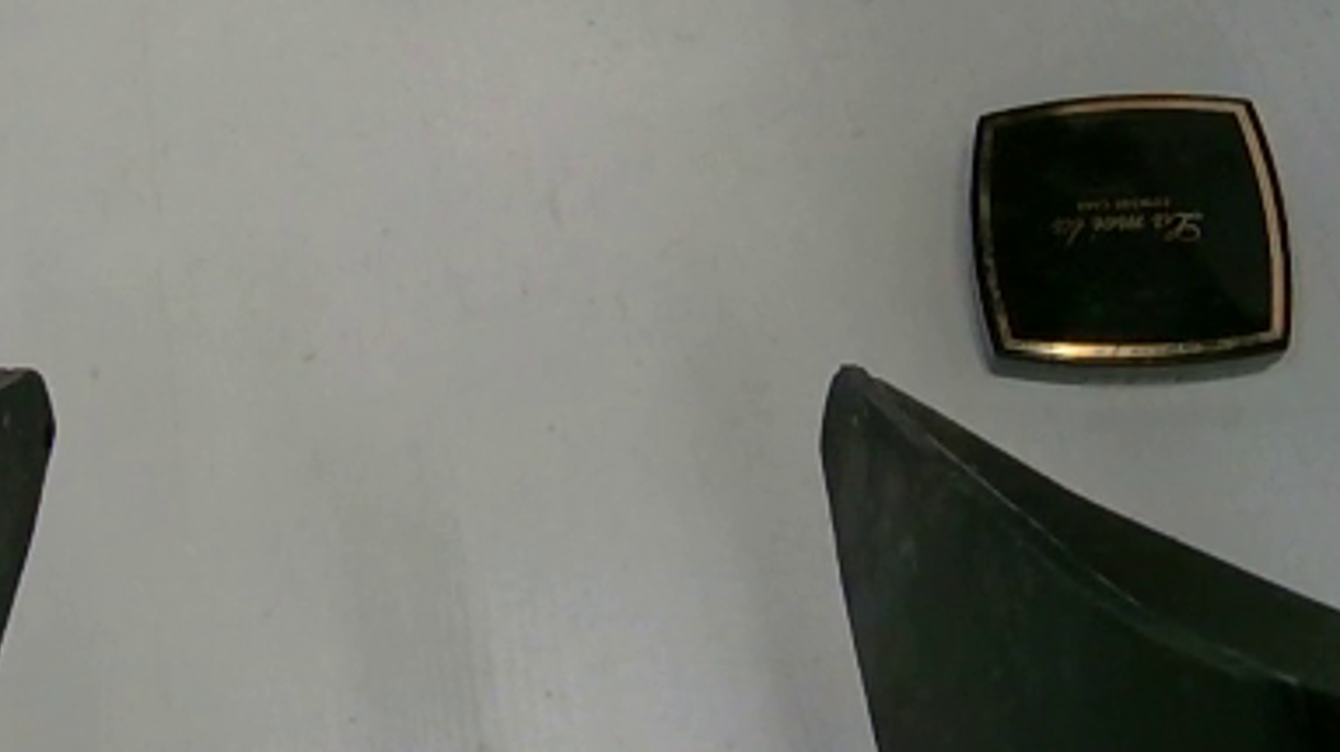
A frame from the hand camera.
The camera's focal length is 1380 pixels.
I'm curious how wide the black-gold square compact located at 1131,239 is. Reply in plain English.
6.6cm wide.
How far does the camera sit from the black-gold square compact located at 1131,239? Reply in plain English.
Approximately 31.1cm.
